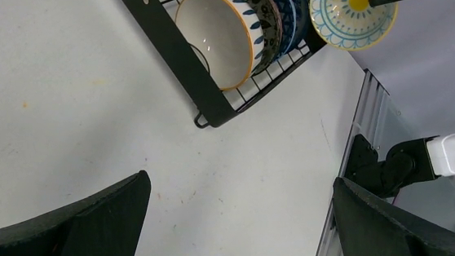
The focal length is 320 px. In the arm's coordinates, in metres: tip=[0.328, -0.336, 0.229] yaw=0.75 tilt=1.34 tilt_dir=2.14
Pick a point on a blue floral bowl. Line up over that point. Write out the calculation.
Blue floral bowl: pixel (351, 24)
Spot straight below the gripper: (112, 229)
Gap right in the image ≈ 0.252 m
Gap up in the image ≈ 0.310 m
Image right, in the arm's axes = (cos(yaw), sin(yaw)) = (cos(0.75), sin(0.75)) = (0.732, 0.682)
Image up, in the arm's axes = (-sin(yaw), cos(yaw)) = (-0.682, 0.732)
Move = gap right · image right + gap up · image up = 0.252 · (0.732, 0.682) + 0.310 · (-0.682, 0.732) = (-0.027, 0.399) m
New position = tip + move = (0.328, -0.336) + (-0.027, 0.399) = (0.301, 0.063) m
Length of the move = √((-0.027)² + 0.399²) = 0.400 m
Lined up already (within 0.02 m)? 0.400 ≥ 0.02, so no
